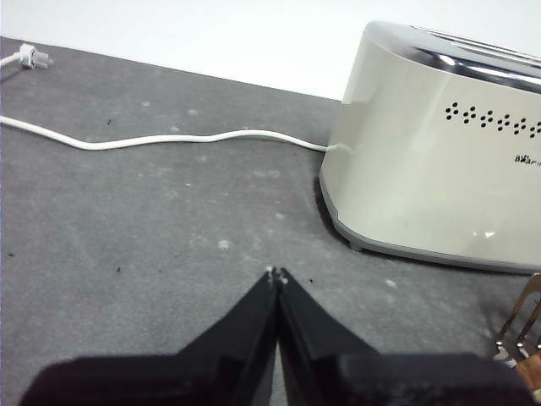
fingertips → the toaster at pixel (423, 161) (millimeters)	208
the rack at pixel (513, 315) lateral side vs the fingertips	right
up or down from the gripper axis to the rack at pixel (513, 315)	down
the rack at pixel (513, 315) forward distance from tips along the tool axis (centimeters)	14
